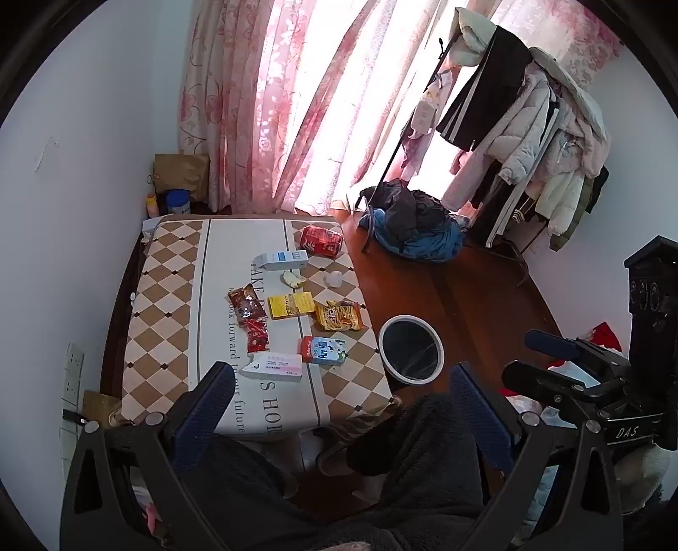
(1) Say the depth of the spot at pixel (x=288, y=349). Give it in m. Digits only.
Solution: 0.523
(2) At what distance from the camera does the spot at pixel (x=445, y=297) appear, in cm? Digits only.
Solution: 140.8
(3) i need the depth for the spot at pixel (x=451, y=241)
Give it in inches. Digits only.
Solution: 55.1
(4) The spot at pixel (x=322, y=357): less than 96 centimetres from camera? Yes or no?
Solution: yes
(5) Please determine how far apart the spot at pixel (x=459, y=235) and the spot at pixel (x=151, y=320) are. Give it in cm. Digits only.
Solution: 154.4
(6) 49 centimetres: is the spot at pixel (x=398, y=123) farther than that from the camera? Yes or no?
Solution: yes
